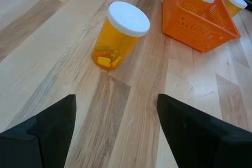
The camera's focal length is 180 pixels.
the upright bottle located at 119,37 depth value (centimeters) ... 17.1
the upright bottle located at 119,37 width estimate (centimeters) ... 3.9
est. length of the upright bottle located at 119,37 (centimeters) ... 7.7
